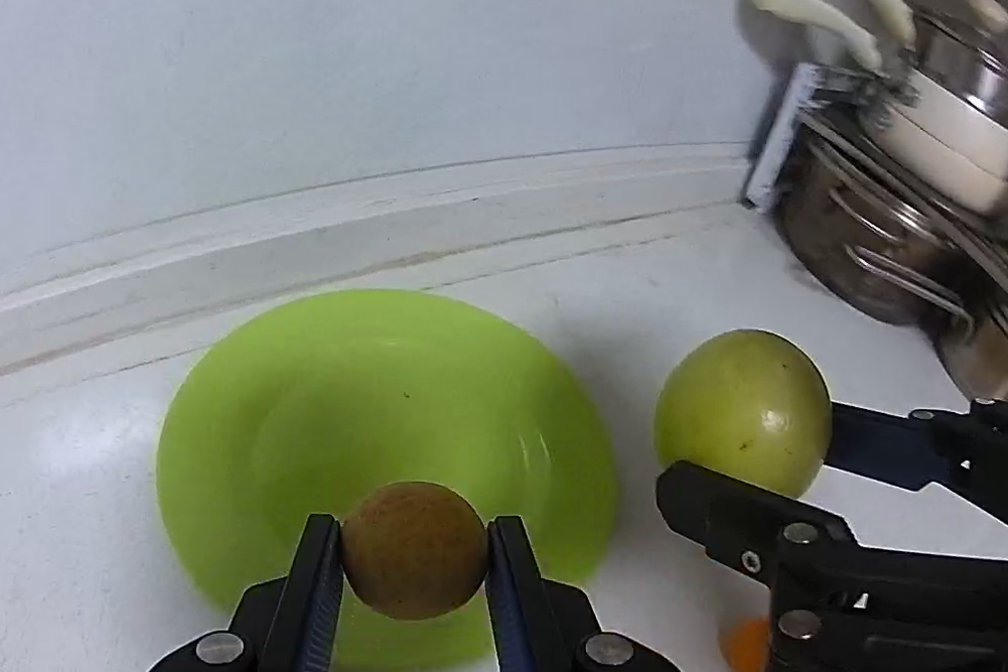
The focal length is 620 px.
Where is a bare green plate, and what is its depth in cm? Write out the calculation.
Pixel: (320, 398)
Edges: (156, 462), (601, 424)
Size in the image = sqrt((601 - 156)^2 + (462 - 424)^2) = 447 px
Physical size: about 22.3 cm
Depth = focal length * physical size / size in the image = 620 * 22.3 / 447 = 30.9 cm
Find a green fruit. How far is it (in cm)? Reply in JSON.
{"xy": [743, 411], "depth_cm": 13.5}
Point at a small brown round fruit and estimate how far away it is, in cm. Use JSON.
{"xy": [413, 547], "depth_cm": 10.5}
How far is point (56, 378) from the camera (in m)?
0.322
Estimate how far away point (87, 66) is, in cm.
24.3
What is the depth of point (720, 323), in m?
0.415
